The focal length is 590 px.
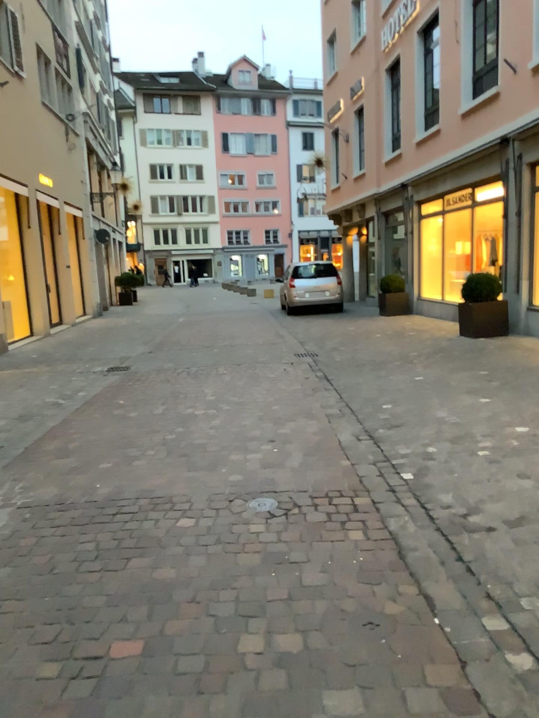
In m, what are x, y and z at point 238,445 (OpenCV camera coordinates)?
(-0.22, 0.72, 4.48)

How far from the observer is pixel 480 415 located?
4.88m

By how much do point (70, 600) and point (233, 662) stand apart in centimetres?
82

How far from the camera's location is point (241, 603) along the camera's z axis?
236 cm

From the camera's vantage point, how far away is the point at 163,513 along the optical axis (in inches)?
129

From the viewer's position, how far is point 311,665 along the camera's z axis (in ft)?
6.48

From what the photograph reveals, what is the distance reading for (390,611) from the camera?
227cm

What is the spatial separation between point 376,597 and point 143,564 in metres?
1.06

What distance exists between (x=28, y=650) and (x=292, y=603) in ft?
3.23

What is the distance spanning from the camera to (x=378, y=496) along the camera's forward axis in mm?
3426

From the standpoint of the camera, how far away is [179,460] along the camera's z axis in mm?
4207

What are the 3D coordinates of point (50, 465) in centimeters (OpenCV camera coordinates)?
(-155, 82, 423)

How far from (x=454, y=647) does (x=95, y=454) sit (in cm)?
305

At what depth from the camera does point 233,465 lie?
405cm

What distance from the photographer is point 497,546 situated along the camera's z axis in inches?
107

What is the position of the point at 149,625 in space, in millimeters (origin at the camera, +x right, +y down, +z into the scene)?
(-451, 1036, 2234)

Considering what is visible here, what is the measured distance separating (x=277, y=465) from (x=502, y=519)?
153cm
